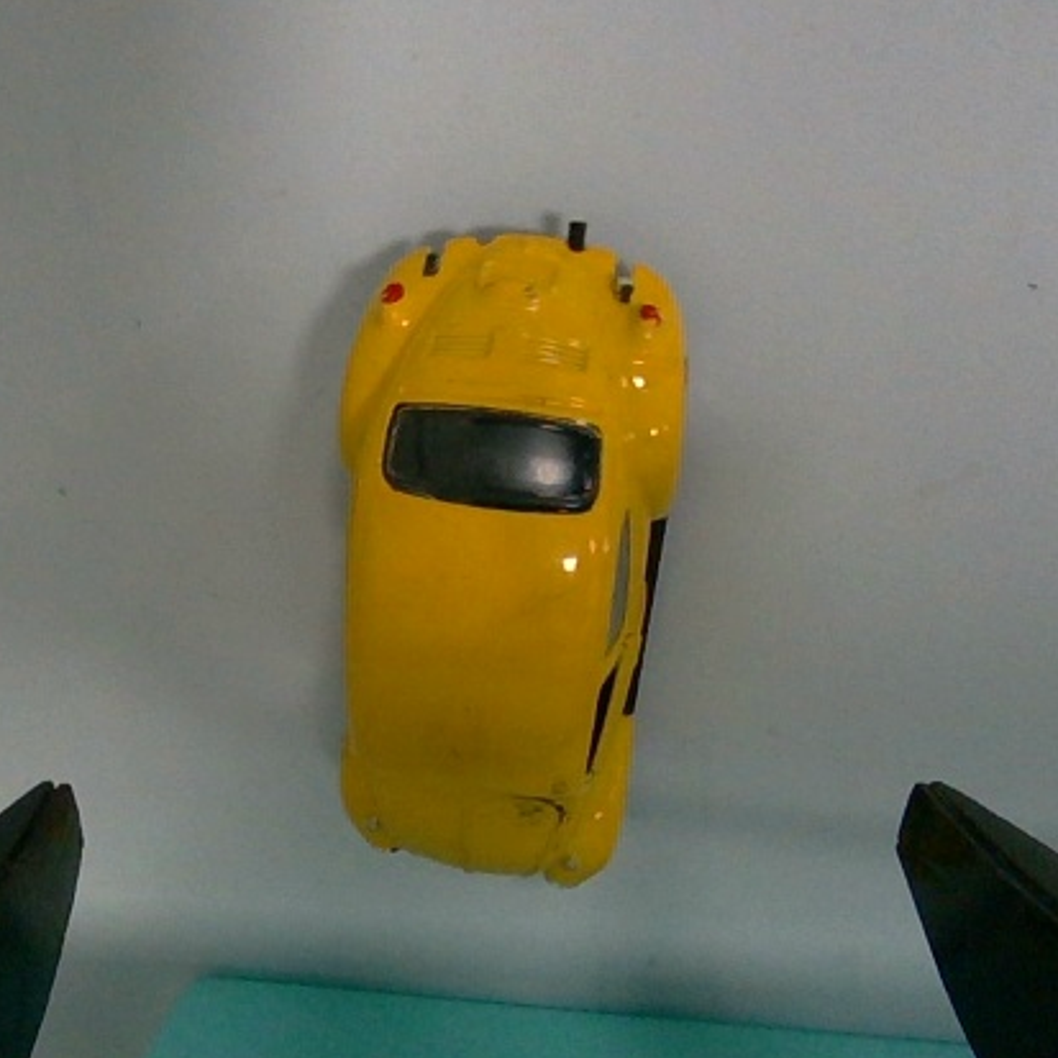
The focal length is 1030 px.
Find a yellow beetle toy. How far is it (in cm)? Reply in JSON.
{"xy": [498, 590], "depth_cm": 12.3}
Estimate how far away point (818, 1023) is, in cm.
20.6
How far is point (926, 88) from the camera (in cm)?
12.4
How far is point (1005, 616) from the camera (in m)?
0.155
